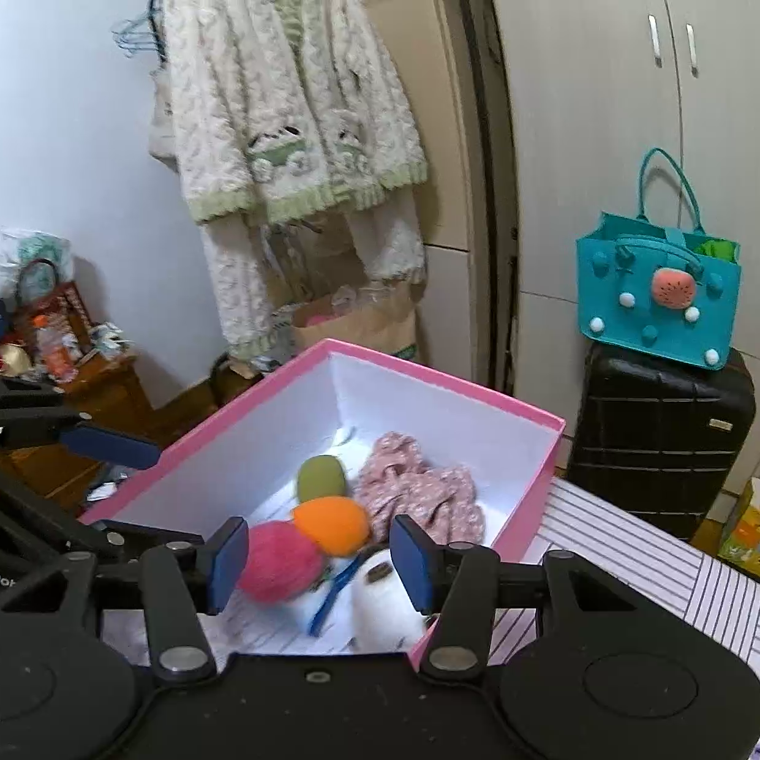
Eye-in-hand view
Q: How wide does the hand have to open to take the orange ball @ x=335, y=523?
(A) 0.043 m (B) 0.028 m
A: (A) 0.043 m
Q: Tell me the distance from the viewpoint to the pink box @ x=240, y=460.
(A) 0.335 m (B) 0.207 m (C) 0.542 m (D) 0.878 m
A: (A) 0.335 m
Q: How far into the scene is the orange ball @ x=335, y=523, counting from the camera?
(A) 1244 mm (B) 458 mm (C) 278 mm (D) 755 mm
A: (C) 278 mm
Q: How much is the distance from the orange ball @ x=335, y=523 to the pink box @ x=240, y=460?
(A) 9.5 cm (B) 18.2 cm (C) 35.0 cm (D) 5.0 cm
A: (A) 9.5 cm
